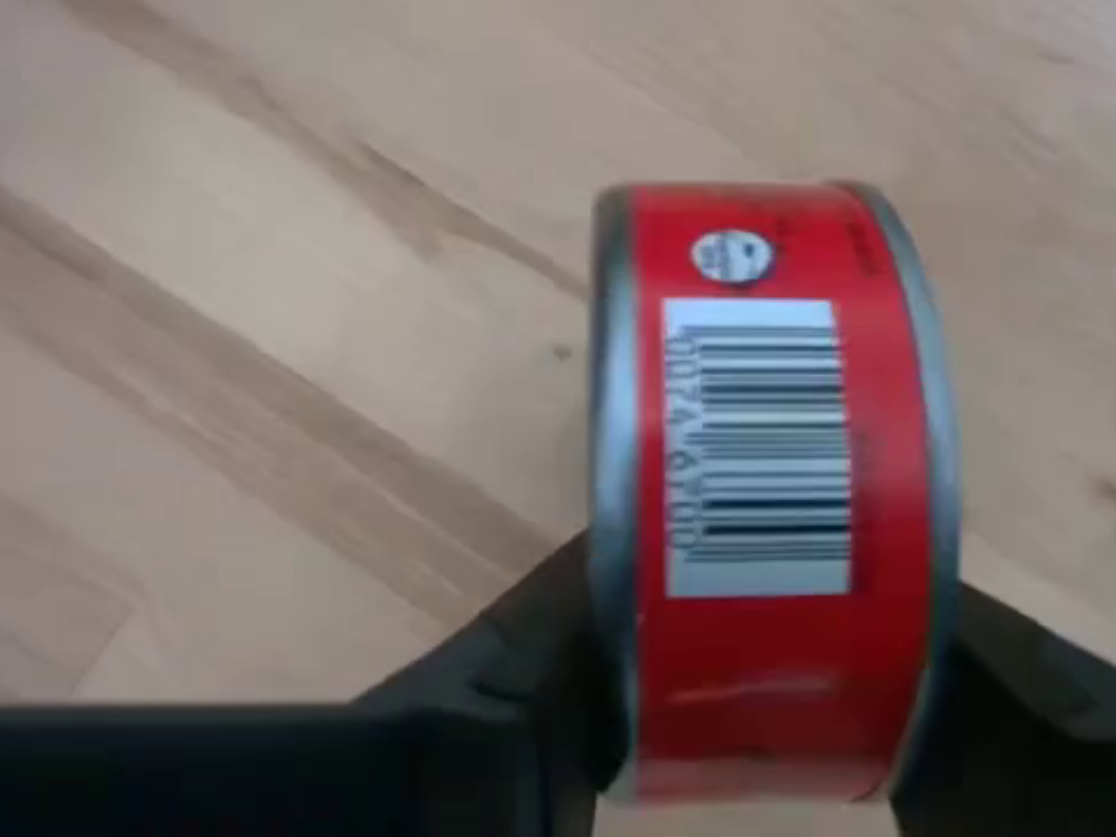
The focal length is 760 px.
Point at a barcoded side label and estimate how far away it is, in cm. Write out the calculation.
Pixel: (754, 396)
Endpoints: (754, 302), (759, 597)
Apparent size = sqrt((759 - 754)^2 + (597 - 302)^2) = 295 px
Actual size: about 2.9 cm
Depth = focal length * actual size / apparent size = 760 * 2.9 / 295 = 7.5 cm
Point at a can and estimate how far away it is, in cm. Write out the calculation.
Pixel: (775, 533)
Endpoints: (591, 492), (959, 492)
Apparent size = 959 - 591 = 368 px
Actual size: about 3.6 cm
Depth = focal length * actual size / apparent size = 760 * 3.6 / 368 = 7.4 cm
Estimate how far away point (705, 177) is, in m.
0.170
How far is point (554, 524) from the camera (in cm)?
15.1
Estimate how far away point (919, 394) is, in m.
0.074
